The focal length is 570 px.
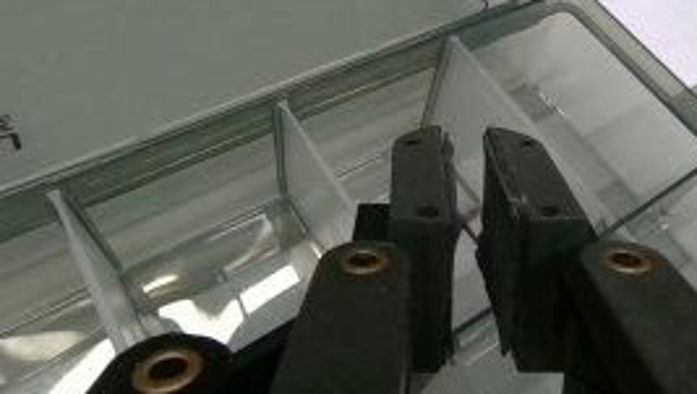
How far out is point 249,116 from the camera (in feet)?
0.435

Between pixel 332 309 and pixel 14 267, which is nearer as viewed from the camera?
pixel 332 309

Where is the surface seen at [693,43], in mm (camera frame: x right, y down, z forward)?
(140, -63, 212)

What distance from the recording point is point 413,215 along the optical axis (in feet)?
0.267

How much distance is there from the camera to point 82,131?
0.160m

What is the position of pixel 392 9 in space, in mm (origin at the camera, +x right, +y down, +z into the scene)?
(16, -65, 193)

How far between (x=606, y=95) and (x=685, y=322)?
12.1 cm

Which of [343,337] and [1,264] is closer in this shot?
[343,337]

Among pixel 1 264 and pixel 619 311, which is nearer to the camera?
pixel 619 311

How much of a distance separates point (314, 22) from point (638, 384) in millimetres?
162

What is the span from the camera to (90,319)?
0.146 metres

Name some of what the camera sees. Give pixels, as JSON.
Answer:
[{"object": "thin clear divider", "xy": [659, 202]}]

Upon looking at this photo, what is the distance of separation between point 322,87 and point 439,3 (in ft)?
0.254

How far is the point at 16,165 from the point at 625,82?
161 mm

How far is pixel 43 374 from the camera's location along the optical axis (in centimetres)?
14.0

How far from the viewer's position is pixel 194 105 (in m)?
0.169

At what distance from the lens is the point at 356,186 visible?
0.170 m

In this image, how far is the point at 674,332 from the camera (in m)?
0.057
